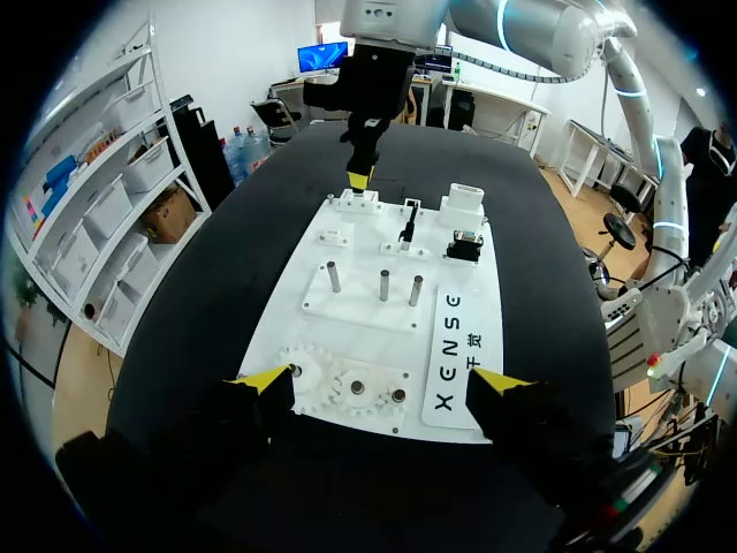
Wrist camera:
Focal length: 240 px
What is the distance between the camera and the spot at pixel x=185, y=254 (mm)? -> 303
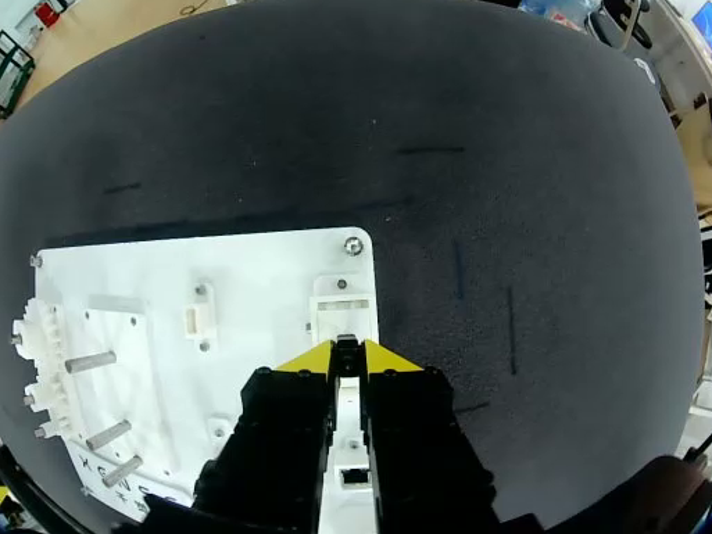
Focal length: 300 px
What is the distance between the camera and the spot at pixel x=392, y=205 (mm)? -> 156
